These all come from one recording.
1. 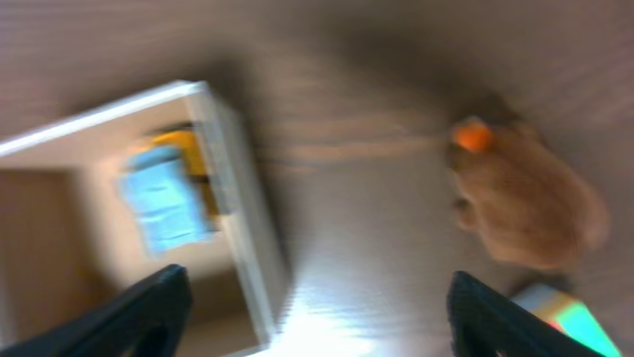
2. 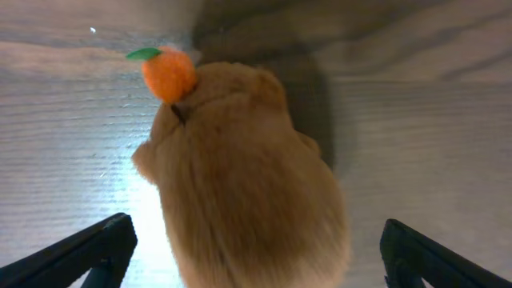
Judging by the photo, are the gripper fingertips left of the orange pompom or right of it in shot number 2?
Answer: right
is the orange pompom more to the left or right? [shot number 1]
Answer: right
